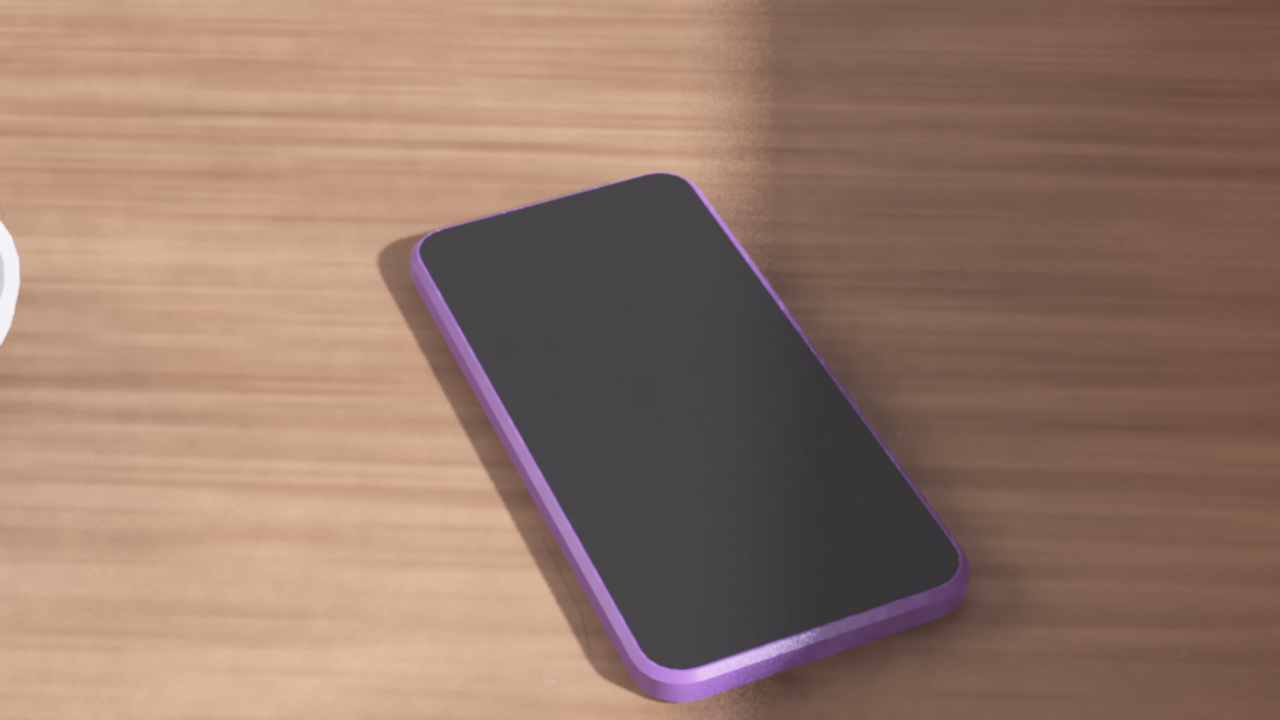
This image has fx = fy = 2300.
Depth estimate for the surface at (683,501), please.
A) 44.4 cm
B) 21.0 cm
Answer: A
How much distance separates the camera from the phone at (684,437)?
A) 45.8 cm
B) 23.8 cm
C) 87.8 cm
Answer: A
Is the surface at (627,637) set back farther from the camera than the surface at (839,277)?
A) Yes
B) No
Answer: B
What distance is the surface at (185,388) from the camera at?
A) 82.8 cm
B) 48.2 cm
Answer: B
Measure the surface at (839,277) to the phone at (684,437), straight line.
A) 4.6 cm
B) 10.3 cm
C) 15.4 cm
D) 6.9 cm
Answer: D
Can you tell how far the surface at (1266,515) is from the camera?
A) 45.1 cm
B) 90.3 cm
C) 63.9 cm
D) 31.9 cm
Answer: A
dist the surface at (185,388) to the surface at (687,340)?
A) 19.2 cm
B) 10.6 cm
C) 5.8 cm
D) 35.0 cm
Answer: B
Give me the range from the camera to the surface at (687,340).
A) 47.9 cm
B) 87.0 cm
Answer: A
